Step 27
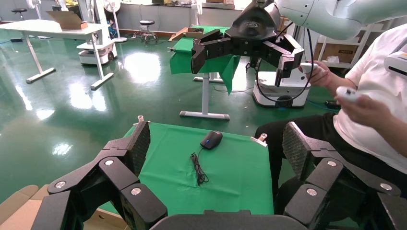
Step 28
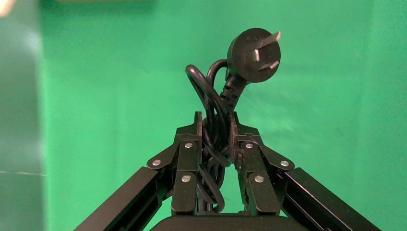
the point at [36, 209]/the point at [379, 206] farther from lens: point at [36, 209]
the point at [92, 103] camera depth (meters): 0.3
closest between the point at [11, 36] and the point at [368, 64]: point at [368, 64]
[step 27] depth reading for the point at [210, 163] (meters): 0.7
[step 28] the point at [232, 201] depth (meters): 0.3
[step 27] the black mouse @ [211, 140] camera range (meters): 0.8
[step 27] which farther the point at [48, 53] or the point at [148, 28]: point at [148, 28]
